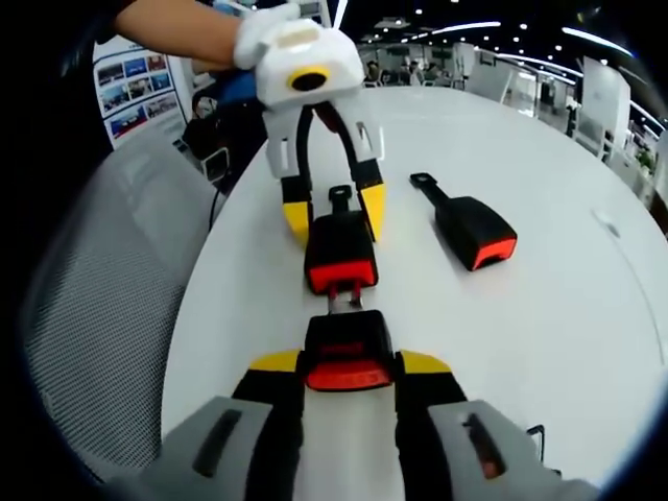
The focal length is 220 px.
Measured from the camera, is the point at (x=459, y=270) farther than the point at (x=163, y=252)? (Y/N)
N

Please tell me the depth of the point at (x=398, y=112) as seen from the camera.
54.1 cm

i need the depth for the point at (x=161, y=213)
21.1 cm

i need the depth for the point at (x=329, y=375)
10.5 cm

Which of the point at (x=443, y=227) and the point at (x=215, y=342) is the camera farther from?
the point at (x=443, y=227)

